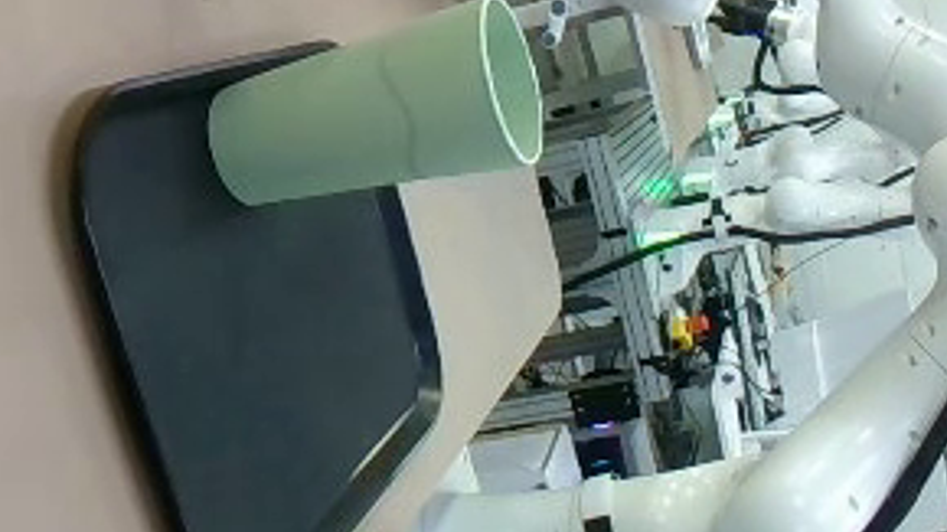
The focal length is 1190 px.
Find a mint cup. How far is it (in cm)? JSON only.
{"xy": [439, 99], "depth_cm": 54.8}
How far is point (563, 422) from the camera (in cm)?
272.7
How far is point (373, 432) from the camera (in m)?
0.716
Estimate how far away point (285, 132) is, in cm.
58.3
